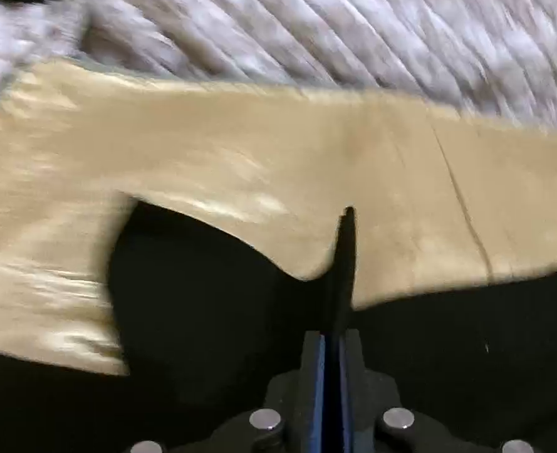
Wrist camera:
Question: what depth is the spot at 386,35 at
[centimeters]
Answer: 35.1 centimeters

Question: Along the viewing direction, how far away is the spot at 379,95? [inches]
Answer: 14.0 inches

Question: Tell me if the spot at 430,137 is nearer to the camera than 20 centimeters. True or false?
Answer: false

